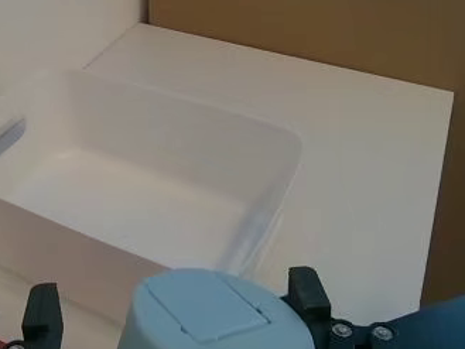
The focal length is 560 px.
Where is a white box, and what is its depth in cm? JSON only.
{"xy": [89, 182], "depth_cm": 62.6}
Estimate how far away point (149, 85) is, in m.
0.791
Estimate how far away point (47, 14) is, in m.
0.719
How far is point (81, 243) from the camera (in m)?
0.425
